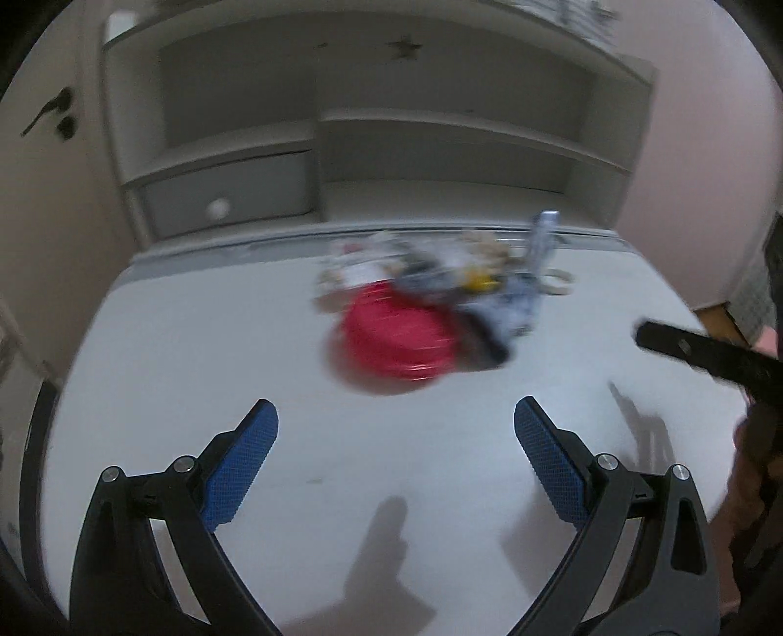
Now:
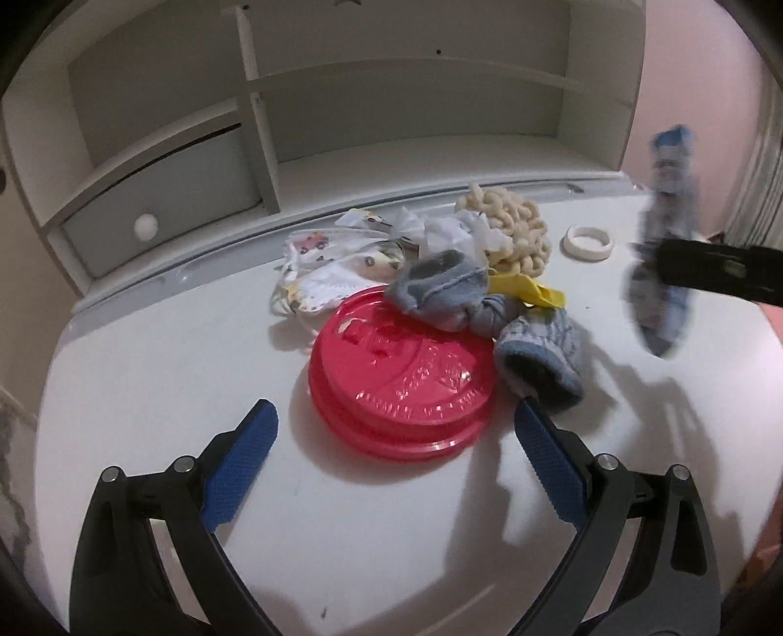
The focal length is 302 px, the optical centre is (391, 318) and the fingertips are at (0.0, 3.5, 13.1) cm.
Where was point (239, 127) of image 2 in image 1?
[308, 152]
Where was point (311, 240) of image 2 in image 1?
[352, 246]
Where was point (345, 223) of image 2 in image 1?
[378, 239]
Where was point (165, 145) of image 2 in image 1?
[247, 152]
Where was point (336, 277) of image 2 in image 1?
[367, 272]
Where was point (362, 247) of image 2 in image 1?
[388, 256]
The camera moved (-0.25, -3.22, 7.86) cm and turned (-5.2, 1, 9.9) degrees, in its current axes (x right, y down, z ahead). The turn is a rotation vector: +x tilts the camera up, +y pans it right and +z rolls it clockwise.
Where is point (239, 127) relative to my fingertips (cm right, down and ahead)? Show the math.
Same point in image 1: (308, 152)
Lens distortion: too large to triangulate
Estimated depth ≈ 18.4 cm
Right of the camera ≈ -12.3 cm
Down from the camera ≈ -15.3 cm
Offset = (right, down, depth) − fingertips = (-12.3, -15.3, 18.4) − (0.0, 3.5, 13.1) = (-12.3, -18.8, 5.3) cm
Would closing now pinch that exact spot? no
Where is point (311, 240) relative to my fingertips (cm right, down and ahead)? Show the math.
Same point in image 1: (352, 246)
Lens distortion: too large to triangulate
Estimated depth ≈ 19.1 cm
Right of the camera ≈ -5.3 cm
Down from the camera ≈ -5.2 cm
Offset = (right, down, depth) − fingertips = (-5.3, -5.2, 19.1) − (0.0, 3.5, 13.1) = (-5.3, -8.7, 6.0) cm
Would closing now pinch that exact spot? no
